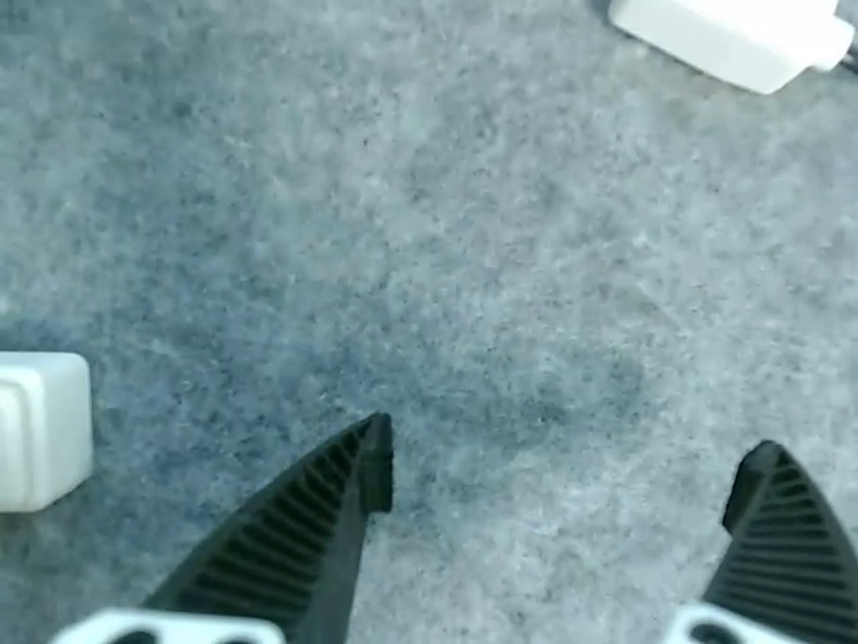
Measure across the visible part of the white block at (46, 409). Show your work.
Real span ≈ 3.2 cm
Edges: (46, 352), (46, 506)
Apparent span = 506 - 352 = 154 px
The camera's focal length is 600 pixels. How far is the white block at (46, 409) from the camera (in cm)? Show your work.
Distance = focal length · real span / apparent span = 600 · 3.2 / 154 = 12.5 cm
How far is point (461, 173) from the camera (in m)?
0.153
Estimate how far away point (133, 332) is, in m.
0.142
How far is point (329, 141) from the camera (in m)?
0.153
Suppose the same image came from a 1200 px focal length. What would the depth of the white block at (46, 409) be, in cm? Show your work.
Distance = focal length · real span / apparent span = 1200 · 3.2 / 154 = 24.9 cm
